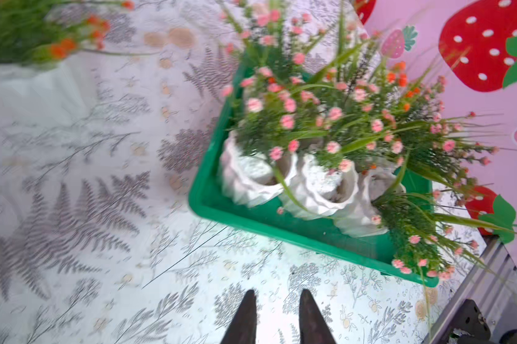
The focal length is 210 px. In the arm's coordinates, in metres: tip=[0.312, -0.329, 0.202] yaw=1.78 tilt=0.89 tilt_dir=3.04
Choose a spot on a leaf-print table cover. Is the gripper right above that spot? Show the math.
Leaf-print table cover: at (120, 277)
Going straight down, the gripper lands at: (227, 275)
Error right in the image ≈ -0.113 m
Error up in the image ≈ -0.001 m
Image right, in the arm's axes = (cos(yaw), sin(yaw)) = (cos(1.78), sin(1.78)) = (-0.208, 0.978)
Image up, in the arm's axes = (-sin(yaw), cos(yaw)) = (-0.978, -0.208)
Move = error right × image right + error up × image up = -0.113 × (-0.208, 0.978) + (-0.001) × (-0.978, -0.208) = (0.024, -0.110) m
Target = tip + move = (0.312, -0.329) + (0.024, -0.110) = (0.336, -0.439) m
Length of the move = √(0.024² + (-0.110)²) = 0.113 m
Lined up (within 0.02 m)? 0.113 ≥ 0.02, so no
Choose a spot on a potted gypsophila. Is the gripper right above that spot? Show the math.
Potted gypsophila: at (44, 87)
Going straight down, the gripper lands at: (227, 275)
Error right in the image ≈ -0.194 m
Error up in the image ≈ 0.160 m
Image right, in the arm's axes = (cos(yaw), sin(yaw)) = (cos(1.78), sin(1.78)) = (-0.208, 0.978)
Image up, in the arm's axes = (-sin(yaw), cos(yaw)) = (-0.978, -0.208)
Move = error right × image right + error up × image up = -0.194 × (-0.208, 0.978) + 0.160 × (-0.978, -0.208) = (-0.116, -0.223) m
Target = tip + move = (0.312, -0.329) + (-0.116, -0.223) = (0.196, -0.552) m
Length of the move = √((-0.116)² + (-0.223)²) = 0.251 m
Lined up (within 0.02 m)? 0.251 ≥ 0.02, so no
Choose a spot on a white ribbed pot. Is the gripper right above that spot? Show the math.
White ribbed pot: at (249, 193)
Going straight down, the gripper lands at: (227, 275)
Error right in the image ≈ 0.007 m
Error up in the image ≈ 0.081 m
Image right, in the arm's axes = (cos(yaw), sin(yaw)) = (cos(1.78), sin(1.78)) = (-0.208, 0.978)
Image up, in the arm's axes = (-sin(yaw), cos(yaw)) = (-0.978, -0.208)
Move = error right × image right + error up × image up = 0.007 × (-0.208, 0.978) + 0.081 × (-0.978, -0.208) = (-0.081, -0.010) m
Target = tip + move = (0.312, -0.329) + (-0.081, -0.010) = (0.231, -0.339) m
Length of the move = √((-0.081)² + (-0.010)²) = 0.082 m
Lined up (within 0.02 m)? 0.082 ≥ 0.02, so no
